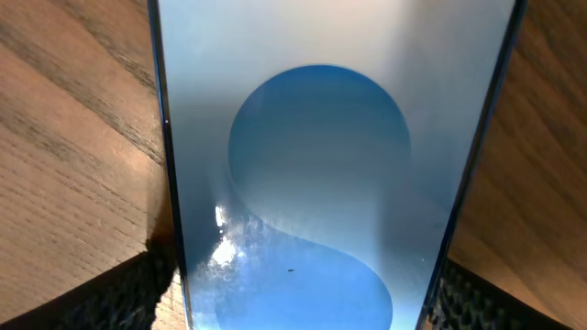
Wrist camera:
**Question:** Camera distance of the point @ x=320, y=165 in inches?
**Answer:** 2.9 in

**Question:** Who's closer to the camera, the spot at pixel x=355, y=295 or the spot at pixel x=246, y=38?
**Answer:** the spot at pixel x=246, y=38

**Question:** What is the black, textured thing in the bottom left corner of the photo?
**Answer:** It is one of the gripper's fingers.

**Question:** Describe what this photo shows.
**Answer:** A shiny, flat-faced object in pale blue and silver, with a darker blue curving design and dark side edges, fills the middle of the view. Behind it is a brown wood-grain surface. Black, textured gripper fingers show at the lower left and lower right.

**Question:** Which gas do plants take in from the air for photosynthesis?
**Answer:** Carbon dioxide

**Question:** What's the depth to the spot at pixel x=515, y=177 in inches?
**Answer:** 3.3 in

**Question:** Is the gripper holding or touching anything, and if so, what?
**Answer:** It appears to be gripping a shiny, flat-faced blue and silver object between its black fingers.

